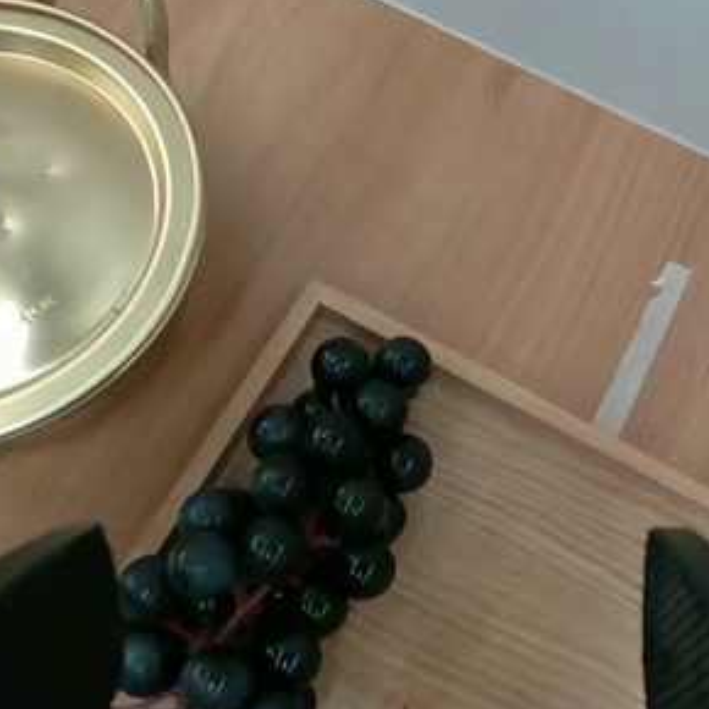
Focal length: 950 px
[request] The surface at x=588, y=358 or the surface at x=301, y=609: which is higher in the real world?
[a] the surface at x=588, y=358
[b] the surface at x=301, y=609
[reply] [b] the surface at x=301, y=609
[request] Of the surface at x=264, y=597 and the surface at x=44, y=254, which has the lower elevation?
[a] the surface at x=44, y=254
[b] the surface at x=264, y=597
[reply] [b] the surface at x=264, y=597
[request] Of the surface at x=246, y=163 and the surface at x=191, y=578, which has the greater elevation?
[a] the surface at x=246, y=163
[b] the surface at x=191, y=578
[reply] [b] the surface at x=191, y=578
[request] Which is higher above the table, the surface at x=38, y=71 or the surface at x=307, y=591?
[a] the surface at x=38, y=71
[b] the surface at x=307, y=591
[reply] [a] the surface at x=38, y=71
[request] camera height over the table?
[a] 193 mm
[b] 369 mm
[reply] [b] 369 mm
